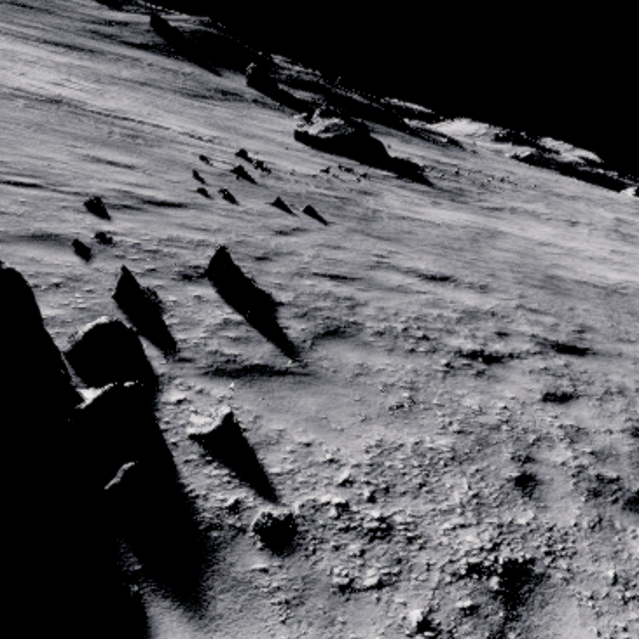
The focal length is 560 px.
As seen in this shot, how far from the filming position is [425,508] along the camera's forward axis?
4360mm

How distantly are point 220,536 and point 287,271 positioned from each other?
5.85m

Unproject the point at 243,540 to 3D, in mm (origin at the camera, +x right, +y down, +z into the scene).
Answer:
(-443, 1376, 3711)

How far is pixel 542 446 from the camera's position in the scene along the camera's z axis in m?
5.69

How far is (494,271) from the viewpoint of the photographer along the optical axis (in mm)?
13045

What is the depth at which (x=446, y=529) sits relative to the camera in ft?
13.7

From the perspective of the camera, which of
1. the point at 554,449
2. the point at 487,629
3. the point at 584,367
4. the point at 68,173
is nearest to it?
the point at 487,629

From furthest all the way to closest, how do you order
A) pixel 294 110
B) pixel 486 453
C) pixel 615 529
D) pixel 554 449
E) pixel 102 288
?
1. pixel 294 110
2. pixel 102 288
3. pixel 554 449
4. pixel 486 453
5. pixel 615 529

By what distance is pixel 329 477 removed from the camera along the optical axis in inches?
177

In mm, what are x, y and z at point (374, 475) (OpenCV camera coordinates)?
(480, 1266, 4632)

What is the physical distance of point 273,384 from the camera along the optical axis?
567 cm

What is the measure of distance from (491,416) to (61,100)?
20.6 metres

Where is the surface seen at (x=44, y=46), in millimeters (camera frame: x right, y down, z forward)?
(-21186, -21637, 46328)

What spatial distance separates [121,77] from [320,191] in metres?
30.1

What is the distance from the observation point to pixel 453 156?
6190cm

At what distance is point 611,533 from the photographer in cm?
456

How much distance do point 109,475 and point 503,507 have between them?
301 centimetres

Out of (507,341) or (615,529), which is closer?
(615,529)

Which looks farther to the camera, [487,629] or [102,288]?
[102,288]

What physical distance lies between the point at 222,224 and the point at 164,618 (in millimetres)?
8509

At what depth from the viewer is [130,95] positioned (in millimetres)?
30793

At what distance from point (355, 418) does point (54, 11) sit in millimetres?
87340

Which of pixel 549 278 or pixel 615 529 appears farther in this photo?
pixel 549 278
